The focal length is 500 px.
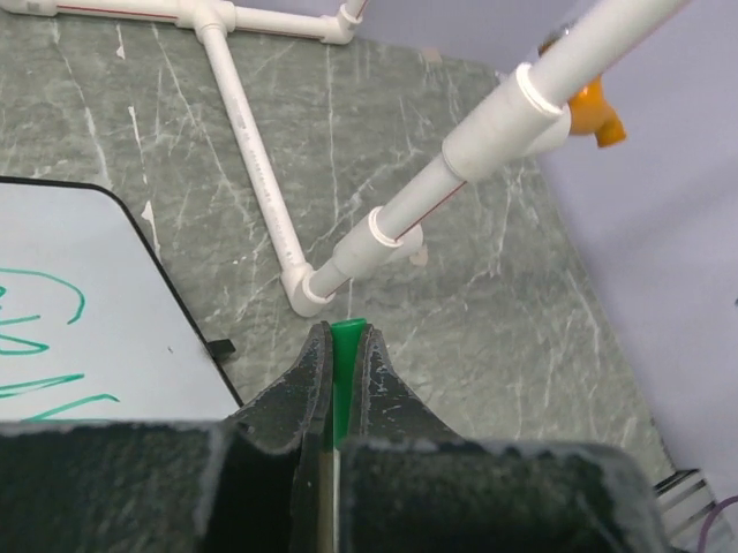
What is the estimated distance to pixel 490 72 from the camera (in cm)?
86.5

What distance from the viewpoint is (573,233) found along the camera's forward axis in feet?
2.692

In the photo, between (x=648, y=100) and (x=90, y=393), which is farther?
(x=648, y=100)

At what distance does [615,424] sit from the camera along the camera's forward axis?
25.57 inches

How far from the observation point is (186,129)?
0.525 m

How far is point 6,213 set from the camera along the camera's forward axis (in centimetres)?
32.6

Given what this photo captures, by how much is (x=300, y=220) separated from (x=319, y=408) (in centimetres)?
47.1

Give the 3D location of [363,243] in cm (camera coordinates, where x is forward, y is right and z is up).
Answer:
(36.7, -0.4, 2.4)

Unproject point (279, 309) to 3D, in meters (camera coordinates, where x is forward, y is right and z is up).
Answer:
(0.491, -0.088, -0.032)

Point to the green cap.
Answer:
(345, 369)

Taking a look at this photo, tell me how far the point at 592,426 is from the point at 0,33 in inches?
30.60

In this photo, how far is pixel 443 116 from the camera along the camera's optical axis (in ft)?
2.451

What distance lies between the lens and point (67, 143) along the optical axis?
1.504 feet

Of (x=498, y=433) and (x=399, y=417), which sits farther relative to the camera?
(x=498, y=433)

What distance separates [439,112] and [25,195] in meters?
0.562

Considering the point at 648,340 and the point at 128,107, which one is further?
the point at 648,340

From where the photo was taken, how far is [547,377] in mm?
625
